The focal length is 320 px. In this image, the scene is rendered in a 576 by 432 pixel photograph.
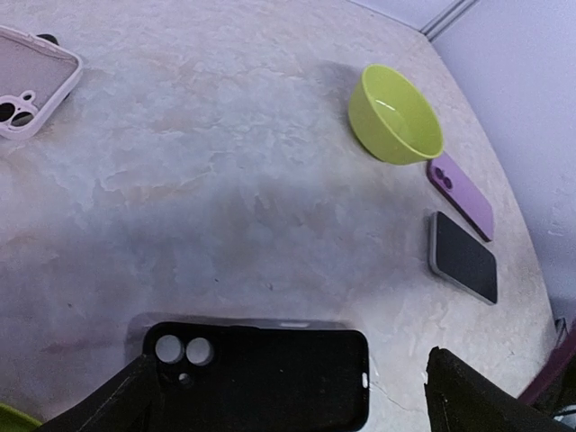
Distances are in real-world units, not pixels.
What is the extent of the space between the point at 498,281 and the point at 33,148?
1.673 ft

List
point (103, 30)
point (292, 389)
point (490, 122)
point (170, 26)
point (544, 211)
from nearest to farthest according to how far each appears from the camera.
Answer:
1. point (292, 389)
2. point (103, 30)
3. point (170, 26)
4. point (544, 211)
5. point (490, 122)

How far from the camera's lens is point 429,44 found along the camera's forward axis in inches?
22.94

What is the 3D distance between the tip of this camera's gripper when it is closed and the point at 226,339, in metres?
0.093

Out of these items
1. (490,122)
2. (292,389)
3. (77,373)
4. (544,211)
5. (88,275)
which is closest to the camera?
(77,373)

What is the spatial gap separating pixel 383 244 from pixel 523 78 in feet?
1.849

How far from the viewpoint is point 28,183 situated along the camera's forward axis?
14.8 cm

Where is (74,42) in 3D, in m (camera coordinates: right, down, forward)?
(-0.177, -0.143, 0.192)

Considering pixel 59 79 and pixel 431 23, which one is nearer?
pixel 59 79

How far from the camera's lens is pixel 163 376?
5.94 inches

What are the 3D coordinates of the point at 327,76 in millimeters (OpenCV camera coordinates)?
(42, -154, 326)

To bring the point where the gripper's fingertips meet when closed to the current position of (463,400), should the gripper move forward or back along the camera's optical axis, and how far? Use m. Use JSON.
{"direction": "back", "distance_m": 0.026}

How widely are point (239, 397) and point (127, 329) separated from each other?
0.076 m

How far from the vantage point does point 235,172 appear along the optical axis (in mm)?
224

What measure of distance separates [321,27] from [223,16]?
0.146m

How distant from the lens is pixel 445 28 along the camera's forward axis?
615mm

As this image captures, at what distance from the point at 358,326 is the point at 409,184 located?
0.172m

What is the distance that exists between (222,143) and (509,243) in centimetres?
45.5

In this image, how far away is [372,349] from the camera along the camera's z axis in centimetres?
22.5

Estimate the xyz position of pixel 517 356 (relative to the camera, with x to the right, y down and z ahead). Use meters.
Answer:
(0.318, 0.196, 0.334)

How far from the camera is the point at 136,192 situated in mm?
183

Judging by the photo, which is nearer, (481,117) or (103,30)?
(103,30)

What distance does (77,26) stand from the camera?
0.651 ft

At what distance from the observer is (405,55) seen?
18.64 inches

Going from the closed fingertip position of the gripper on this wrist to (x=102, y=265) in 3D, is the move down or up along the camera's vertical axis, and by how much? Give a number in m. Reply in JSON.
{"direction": "up", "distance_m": 0.023}

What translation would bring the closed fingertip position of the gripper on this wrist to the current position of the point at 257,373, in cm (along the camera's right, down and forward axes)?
(-2.0, 4.5, 8.2)

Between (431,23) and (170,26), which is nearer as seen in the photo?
(170,26)
